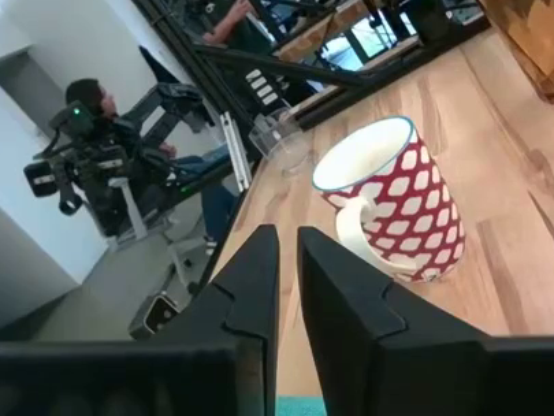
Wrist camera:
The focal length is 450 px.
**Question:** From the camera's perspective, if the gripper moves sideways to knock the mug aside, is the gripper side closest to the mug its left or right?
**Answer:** right

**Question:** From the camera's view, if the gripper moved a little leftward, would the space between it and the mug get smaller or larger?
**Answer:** larger

